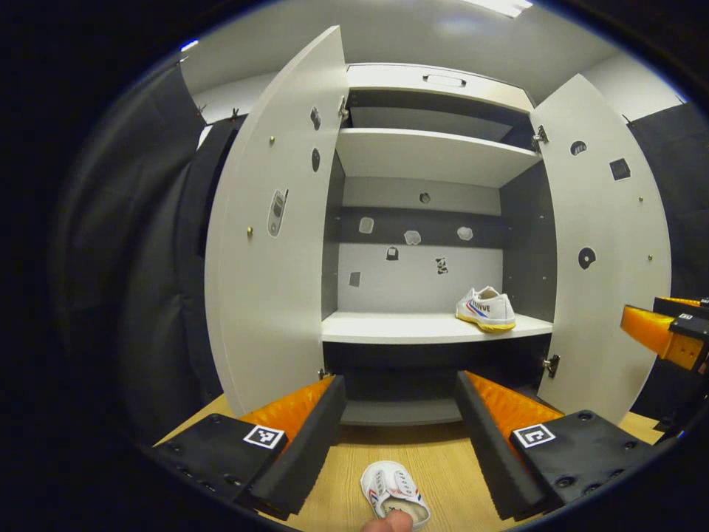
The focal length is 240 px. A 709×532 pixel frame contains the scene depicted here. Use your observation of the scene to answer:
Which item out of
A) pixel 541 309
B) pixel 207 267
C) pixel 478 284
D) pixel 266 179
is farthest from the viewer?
pixel 478 284

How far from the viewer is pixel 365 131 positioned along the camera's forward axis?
0.396 m

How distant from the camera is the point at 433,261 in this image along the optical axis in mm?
612

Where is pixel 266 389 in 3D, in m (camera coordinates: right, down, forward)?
(-0.082, 0.117, 0.169)

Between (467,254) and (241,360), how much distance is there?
0.617m

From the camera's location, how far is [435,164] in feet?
1.637

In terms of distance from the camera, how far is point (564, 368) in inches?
9.97

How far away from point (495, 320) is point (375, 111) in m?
0.627

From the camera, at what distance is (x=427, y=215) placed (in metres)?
0.601

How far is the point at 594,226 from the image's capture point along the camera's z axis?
224 millimetres

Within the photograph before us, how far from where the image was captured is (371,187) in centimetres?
60.3

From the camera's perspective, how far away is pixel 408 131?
388 mm

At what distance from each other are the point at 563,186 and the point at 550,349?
0.368 metres

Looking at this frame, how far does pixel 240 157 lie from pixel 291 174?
100 mm

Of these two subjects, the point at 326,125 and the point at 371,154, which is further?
the point at 371,154

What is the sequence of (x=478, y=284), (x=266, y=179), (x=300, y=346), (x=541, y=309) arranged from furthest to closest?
(x=478, y=284)
(x=541, y=309)
(x=300, y=346)
(x=266, y=179)

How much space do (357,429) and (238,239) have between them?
482mm

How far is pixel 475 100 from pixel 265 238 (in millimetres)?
596

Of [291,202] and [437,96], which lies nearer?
[291,202]

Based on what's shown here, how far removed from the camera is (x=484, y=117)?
1.461 feet

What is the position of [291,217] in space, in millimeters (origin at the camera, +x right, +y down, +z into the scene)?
(-70, -59, 247)

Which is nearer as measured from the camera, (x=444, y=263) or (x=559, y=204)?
(x=559, y=204)

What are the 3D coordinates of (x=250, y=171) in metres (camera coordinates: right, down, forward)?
(-0.080, -0.078, 0.151)
